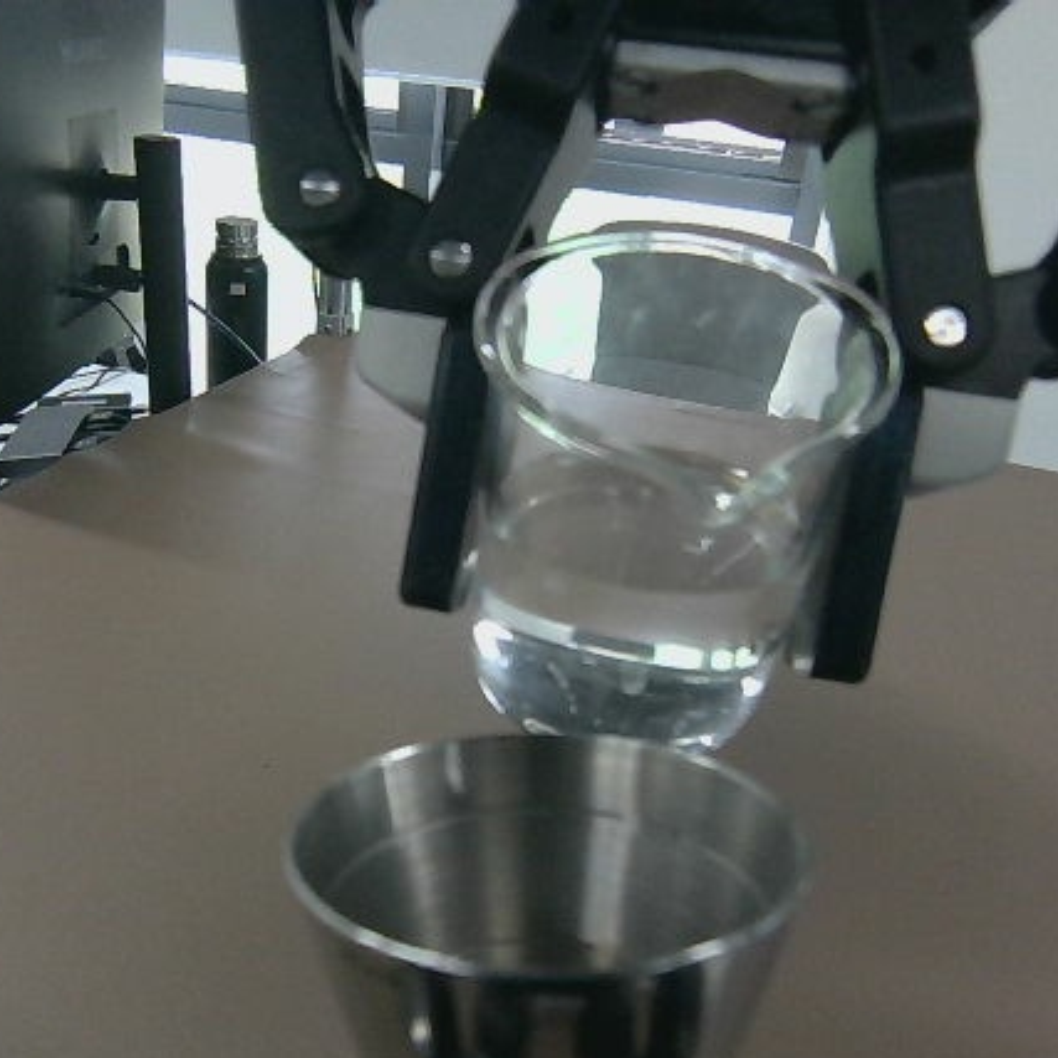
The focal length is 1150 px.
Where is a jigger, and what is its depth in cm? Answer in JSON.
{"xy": [551, 915], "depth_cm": 11.6}
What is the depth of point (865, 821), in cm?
60.6
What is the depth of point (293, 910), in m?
0.51
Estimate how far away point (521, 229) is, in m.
0.15
